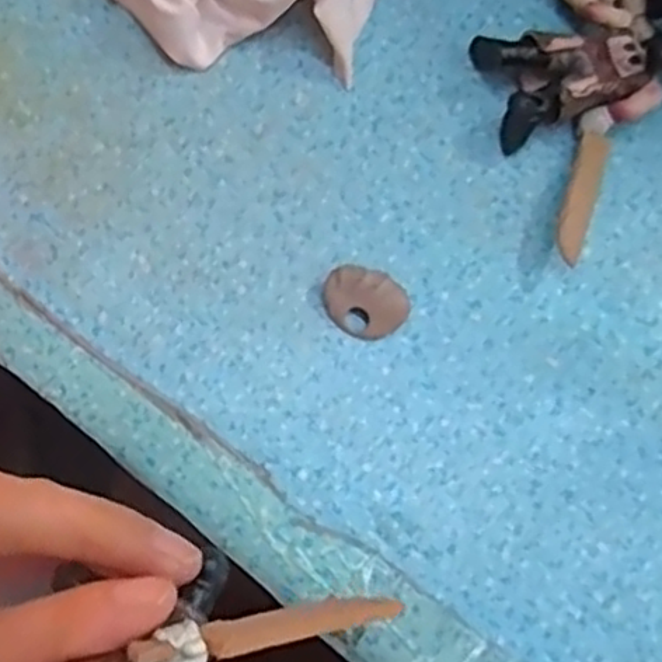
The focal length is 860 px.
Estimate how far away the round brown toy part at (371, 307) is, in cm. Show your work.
Opposite edges: (321, 301), (411, 301)
True size ≈ 2.6 cm
Size in pixels = 411 − 321 = 90 px
Depth = focal length × true size / size in pixels = 860 × 2.6 / 90 = 24.8 cm
